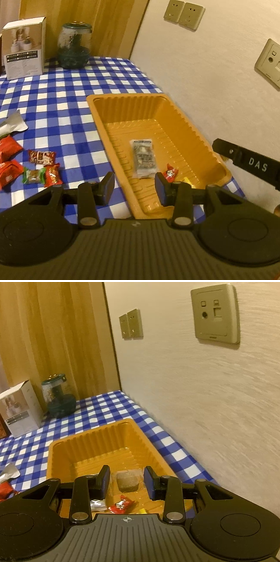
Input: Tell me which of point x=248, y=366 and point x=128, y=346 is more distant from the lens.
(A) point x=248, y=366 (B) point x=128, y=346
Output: (B) point x=128, y=346
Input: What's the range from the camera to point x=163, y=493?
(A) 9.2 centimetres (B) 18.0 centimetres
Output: (A) 9.2 centimetres
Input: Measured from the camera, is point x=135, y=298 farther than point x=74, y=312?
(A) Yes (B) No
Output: (B) No
